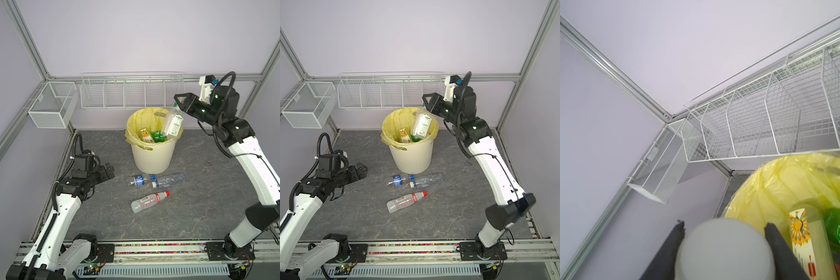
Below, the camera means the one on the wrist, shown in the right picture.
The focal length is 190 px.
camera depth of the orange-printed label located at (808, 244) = 34 centimeters
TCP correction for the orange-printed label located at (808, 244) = 16 centimeters right / 24 centimeters down
